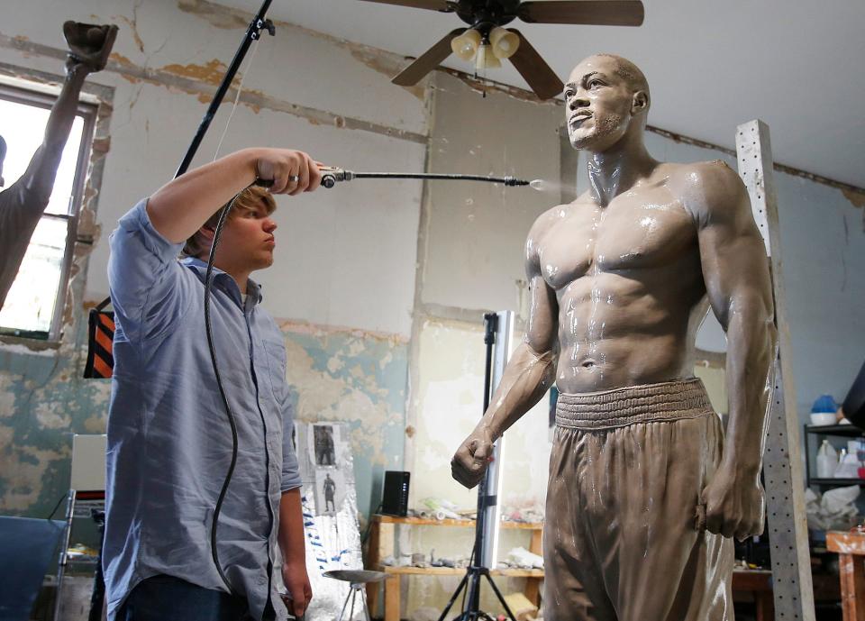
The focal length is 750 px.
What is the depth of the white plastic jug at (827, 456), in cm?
617.2
